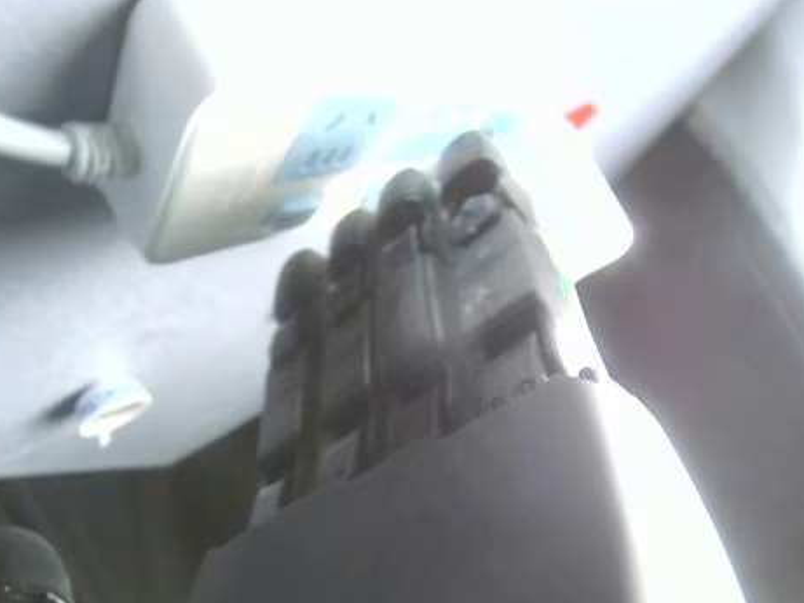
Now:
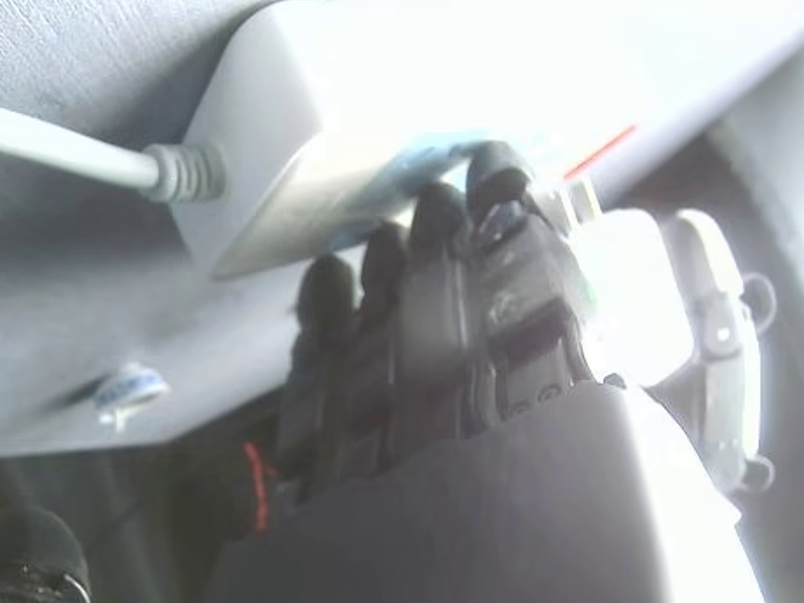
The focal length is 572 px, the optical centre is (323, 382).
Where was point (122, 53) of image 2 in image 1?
[23, 35]
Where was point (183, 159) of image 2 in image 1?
[95, 135]
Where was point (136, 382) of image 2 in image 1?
[116, 391]
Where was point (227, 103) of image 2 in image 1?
[135, 81]
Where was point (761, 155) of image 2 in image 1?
[738, 138]
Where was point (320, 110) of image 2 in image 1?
[211, 73]
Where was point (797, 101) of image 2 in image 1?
[767, 81]
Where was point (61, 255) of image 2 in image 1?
[9, 251]
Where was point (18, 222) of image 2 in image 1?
out of view
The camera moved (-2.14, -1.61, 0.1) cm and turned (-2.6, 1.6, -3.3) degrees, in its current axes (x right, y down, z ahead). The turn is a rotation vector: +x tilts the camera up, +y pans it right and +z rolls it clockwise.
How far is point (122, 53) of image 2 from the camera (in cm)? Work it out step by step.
Match in image 1: (23, 35)
Lens distortion: small
Without the rotation = (23, 35) rotated by (2.6, -1.6, 3.3) degrees = (15, -25)
Parallax in x = 15 - 122 = -107 px
Pixels from centre = 15 - 323 = -308 px
Depth = (focal length × move right - pixels from centre × move ahead) / parallax = (572 × (-2.14) - (-308) × 0.1) / (-107) = (-1224.08 - (-30.8)) / (-107) = -1193.28 / (-107) = 11.2 cm
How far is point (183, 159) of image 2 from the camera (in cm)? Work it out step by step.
Match in image 1: (95, 135)
Lens distortion: small
Without the rotation = (95, 135) rotated by (2.6, -1.6, 3.3) degrees = (87, 87)
Parallax in x = 87 - 183 = -96 px
Pixels from centre = 87 - 323 = -236 px
Depth = (focal length × move right - pixels from centre × move ahead) / parallax = (572 × (-2.14) - (-236) × 0.1) / (-96) = (-1224.08 - (-23.6)) / (-96) = -1200.48 / (-96) = 12.5 cm
